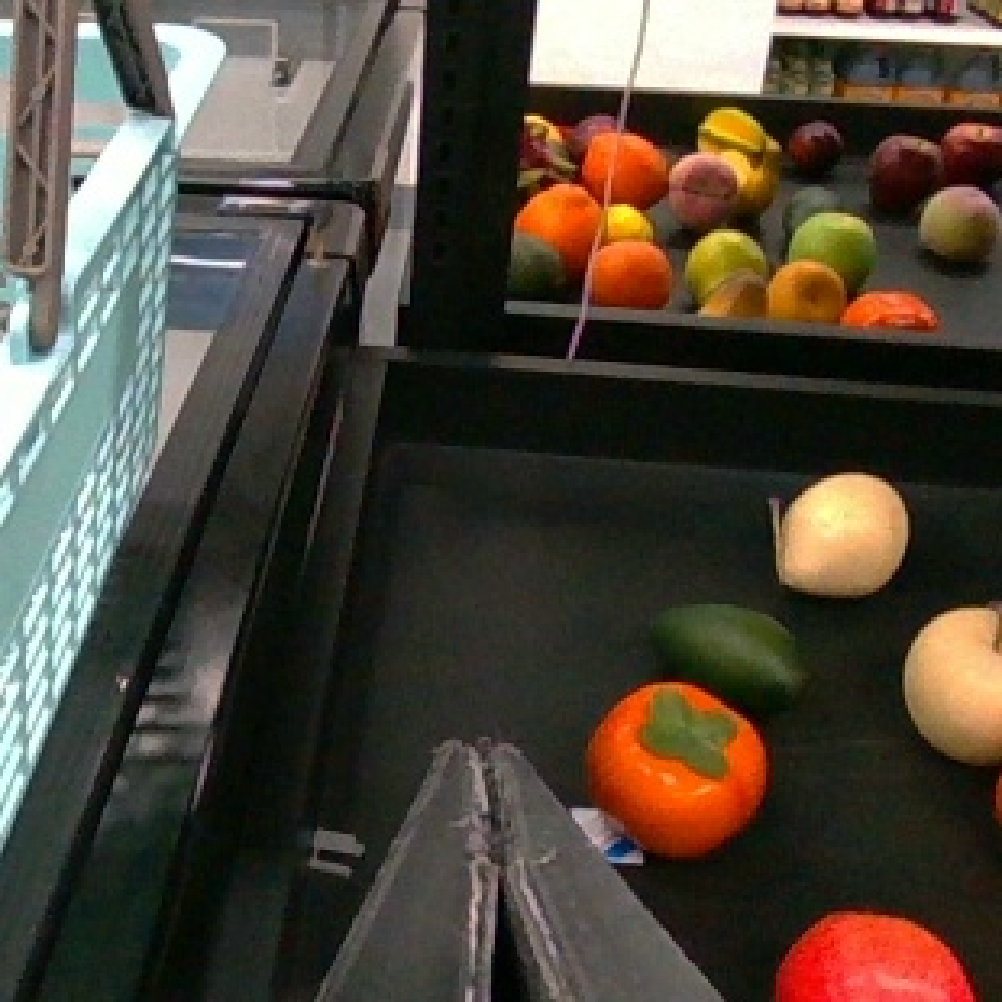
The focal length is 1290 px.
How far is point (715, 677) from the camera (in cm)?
72.2
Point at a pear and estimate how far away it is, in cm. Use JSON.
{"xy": [845, 534], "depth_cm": 80.2}
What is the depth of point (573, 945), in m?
0.076
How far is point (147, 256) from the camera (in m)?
0.452
